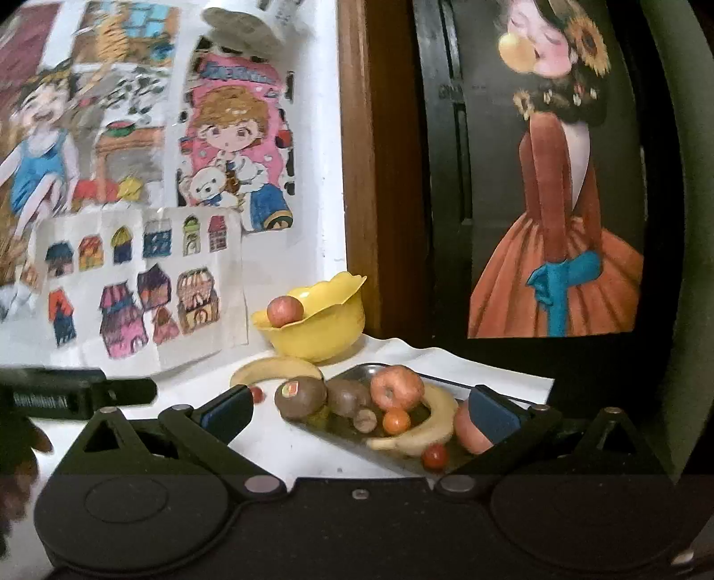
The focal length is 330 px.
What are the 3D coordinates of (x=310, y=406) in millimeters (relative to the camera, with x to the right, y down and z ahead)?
(-57, 114, 375)

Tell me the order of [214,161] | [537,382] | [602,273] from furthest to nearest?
[602,273], [214,161], [537,382]

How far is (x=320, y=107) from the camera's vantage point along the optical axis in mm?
651

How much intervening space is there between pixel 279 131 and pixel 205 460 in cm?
67.3

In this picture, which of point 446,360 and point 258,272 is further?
point 258,272

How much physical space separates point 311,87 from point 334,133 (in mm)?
133

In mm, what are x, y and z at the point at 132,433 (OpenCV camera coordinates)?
(-57, 31, 64)

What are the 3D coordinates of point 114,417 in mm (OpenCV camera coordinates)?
(-68, 30, 70)

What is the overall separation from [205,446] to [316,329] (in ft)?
1.441

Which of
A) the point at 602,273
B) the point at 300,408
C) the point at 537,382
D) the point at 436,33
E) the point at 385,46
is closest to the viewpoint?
the point at 300,408

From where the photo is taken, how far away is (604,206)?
73.3cm

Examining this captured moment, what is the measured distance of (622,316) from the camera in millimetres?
805

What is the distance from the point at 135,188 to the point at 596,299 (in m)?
1.125

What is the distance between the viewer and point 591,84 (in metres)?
0.639

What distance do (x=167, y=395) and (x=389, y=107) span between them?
2.354 feet

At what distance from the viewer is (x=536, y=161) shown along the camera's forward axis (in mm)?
733

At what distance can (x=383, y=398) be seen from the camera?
39.2cm

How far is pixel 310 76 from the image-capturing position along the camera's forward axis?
0.622m

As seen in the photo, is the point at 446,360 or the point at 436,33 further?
the point at 436,33

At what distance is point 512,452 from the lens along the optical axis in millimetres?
66

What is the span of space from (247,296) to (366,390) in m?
0.316

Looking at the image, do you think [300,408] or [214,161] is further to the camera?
[214,161]

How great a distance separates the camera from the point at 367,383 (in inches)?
19.64
